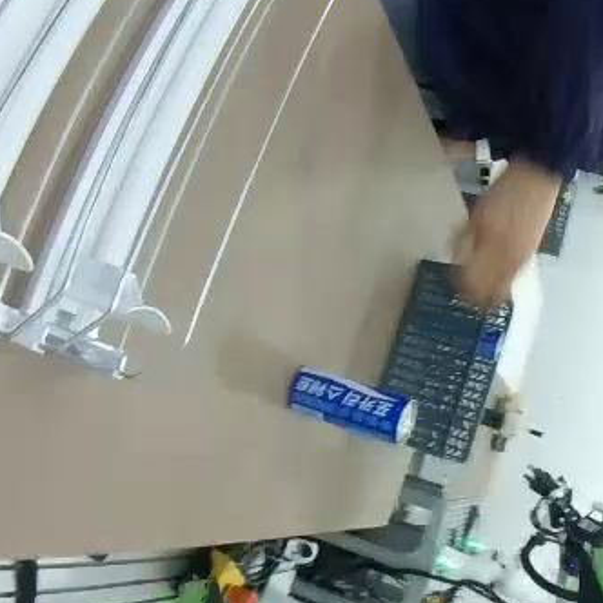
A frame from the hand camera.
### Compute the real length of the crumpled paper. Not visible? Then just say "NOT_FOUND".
NOT_FOUND

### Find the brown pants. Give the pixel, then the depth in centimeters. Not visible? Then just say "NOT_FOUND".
NOT_FOUND

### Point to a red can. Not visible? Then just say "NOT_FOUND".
NOT_FOUND

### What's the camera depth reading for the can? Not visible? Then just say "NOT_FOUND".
70.9 centimeters

